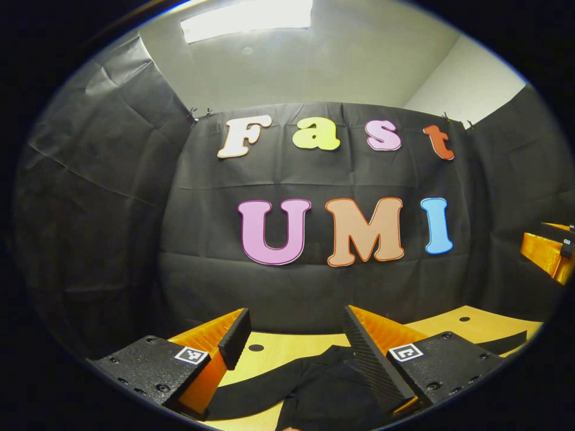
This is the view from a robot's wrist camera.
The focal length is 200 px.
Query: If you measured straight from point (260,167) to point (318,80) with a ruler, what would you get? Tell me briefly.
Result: Point (260,167) and point (318,80) are 1.67 m apart.
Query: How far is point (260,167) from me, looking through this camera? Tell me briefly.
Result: The distance from the camera to point (260,167) is 0.83 m.
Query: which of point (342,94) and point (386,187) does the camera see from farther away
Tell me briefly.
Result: For point (342,94) versus point (386,187), the deeper object is point (342,94).
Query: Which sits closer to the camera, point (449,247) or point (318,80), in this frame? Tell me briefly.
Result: Checking point (449,247) against point (318,80), the one with less depth is point (449,247).
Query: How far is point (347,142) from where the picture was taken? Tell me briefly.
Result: The distance between the lens and point (347,142) is 0.81 m.
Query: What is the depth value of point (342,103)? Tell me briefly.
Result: The depth of point (342,103) is 0.88 m.
